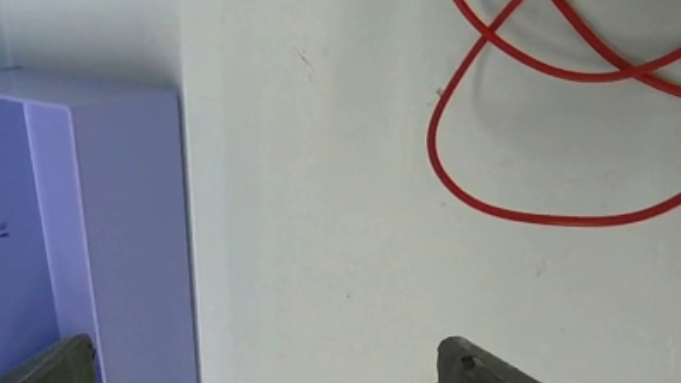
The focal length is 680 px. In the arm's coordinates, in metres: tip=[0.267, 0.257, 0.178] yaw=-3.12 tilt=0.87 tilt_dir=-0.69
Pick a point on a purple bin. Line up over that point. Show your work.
Purple bin: pixel (57, 174)
Spot straight below the gripper: (514, 220)
Offset right in the image ≈ -0.331 m
Offset up in the image ≈ -0.032 m, ignoring height (the point only appears above the landing spot because of the viewpoint)
Image right, in the arm's axes = (cos(yaw), sin(yaw)) = (cos(-3.12), sin(-3.12)) = (-1.000, -0.022)
Image up, in the arm's axes = (-sin(yaw), cos(yaw)) = (0.022, -1.000)
Move = offset right * image right + offset up * image up = -0.331 * (-1.000, -0.022) + (-0.032) * (0.022, -1.000) = (0.330, 0.039) m
Target = tip + move = (0.267, 0.257) + (0.330, 0.039) = (0.597, 0.296) m
Distance to move = sqrt(0.330^2 + 0.039^2) = 0.332 m
Lined up already (within 0.02 m)? 0.332 >= 0.02, so no
